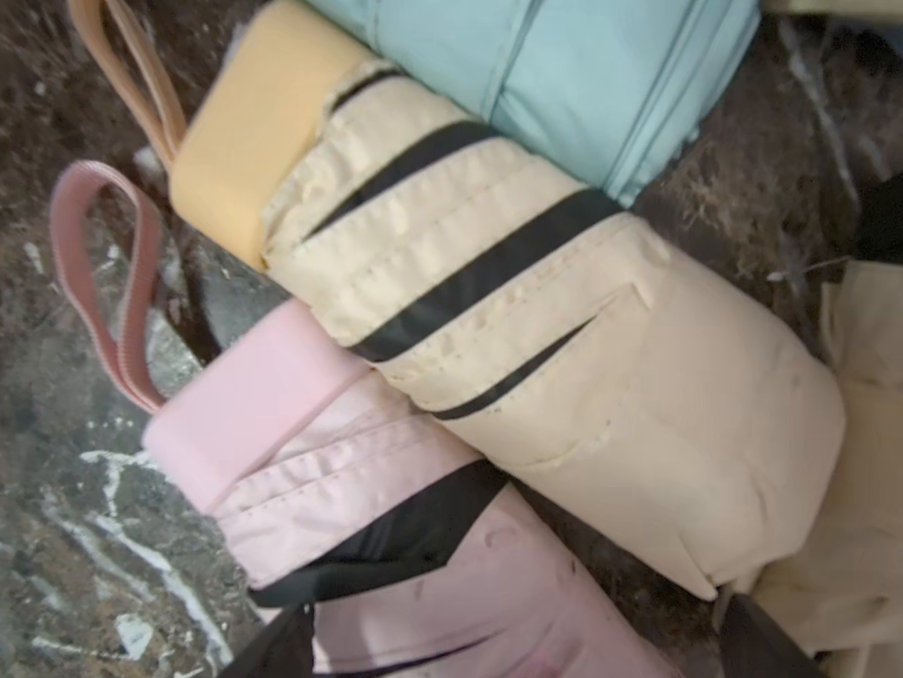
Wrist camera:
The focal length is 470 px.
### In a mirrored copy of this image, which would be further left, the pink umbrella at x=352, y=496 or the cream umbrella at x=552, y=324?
the cream umbrella

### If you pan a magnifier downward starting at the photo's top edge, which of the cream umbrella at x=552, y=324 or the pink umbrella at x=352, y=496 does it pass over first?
the cream umbrella

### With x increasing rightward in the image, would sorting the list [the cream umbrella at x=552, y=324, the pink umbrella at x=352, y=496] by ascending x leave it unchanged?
no

